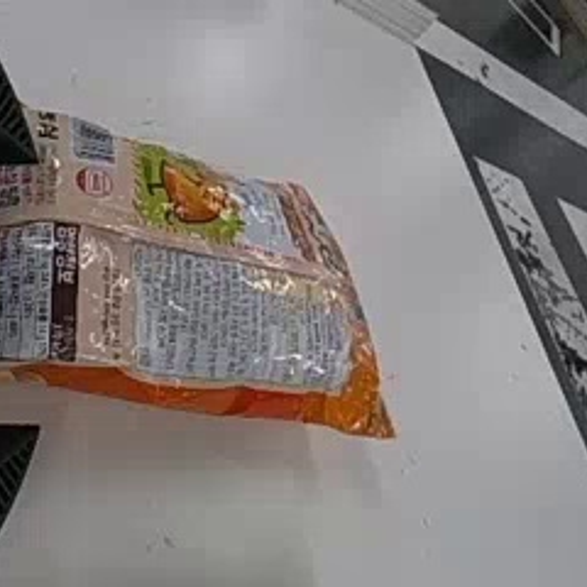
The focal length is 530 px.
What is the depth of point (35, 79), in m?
0.32
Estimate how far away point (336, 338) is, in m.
0.26
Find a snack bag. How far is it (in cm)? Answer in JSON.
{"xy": [130, 275], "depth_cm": 21.3}
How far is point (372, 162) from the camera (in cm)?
49.0
